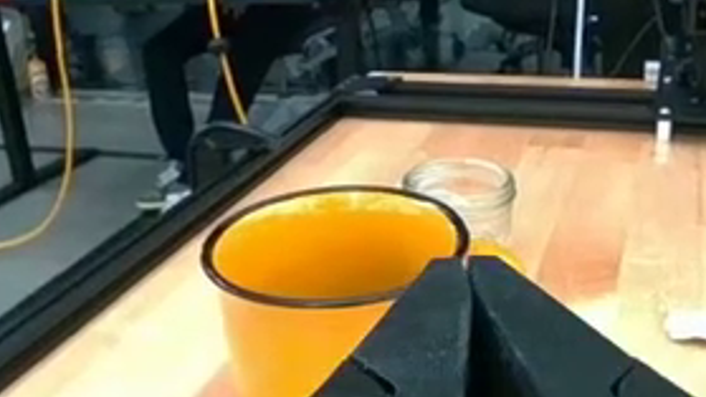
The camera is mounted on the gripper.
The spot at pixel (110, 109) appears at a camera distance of 395.3 cm.
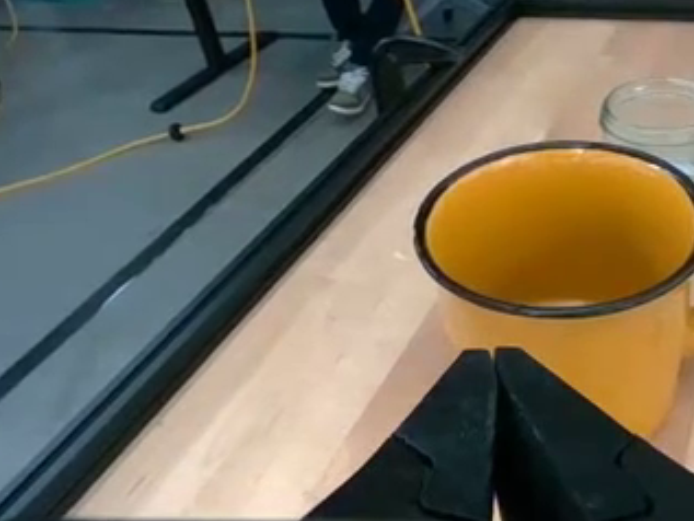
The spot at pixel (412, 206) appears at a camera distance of 46.8 cm.
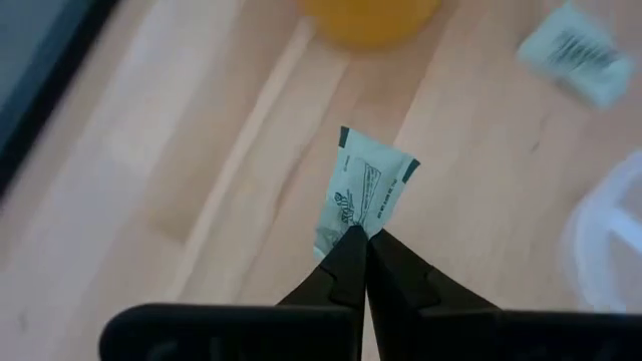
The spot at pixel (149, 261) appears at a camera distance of 20.4 cm.
